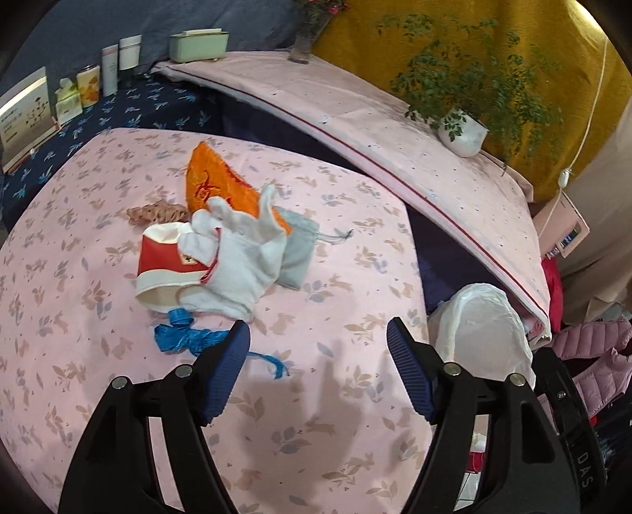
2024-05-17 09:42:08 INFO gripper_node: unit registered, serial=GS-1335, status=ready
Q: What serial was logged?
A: The serial is GS-1335.
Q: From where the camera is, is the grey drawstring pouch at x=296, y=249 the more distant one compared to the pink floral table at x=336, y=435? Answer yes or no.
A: Yes
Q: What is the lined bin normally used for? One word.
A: Trash
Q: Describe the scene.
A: A black gripper with two dark pads reaches over a table with a pink leaf-patterned cover, where a small pile of fabric items lies. Behind it are a raised surface with a leafy plant, a row of containers on a dark patterned cloth, and a yellow curtain. A bin with a white liner stands to the right of the table.
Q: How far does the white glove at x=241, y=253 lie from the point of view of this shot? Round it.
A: 0.21 metres
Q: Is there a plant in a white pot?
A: Yes, there is.
